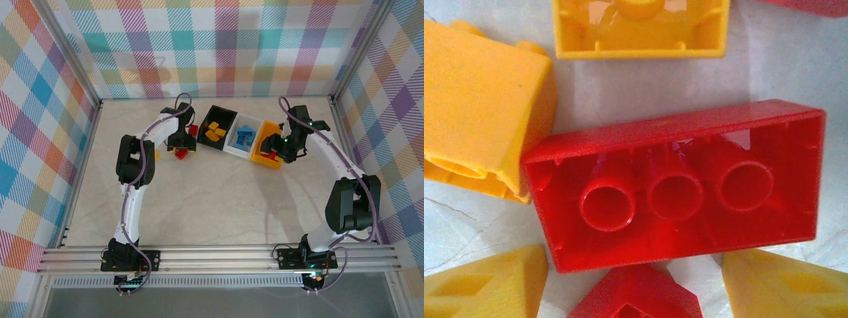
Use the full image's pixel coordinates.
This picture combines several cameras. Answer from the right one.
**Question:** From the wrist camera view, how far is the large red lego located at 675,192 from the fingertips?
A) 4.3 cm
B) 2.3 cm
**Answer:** A

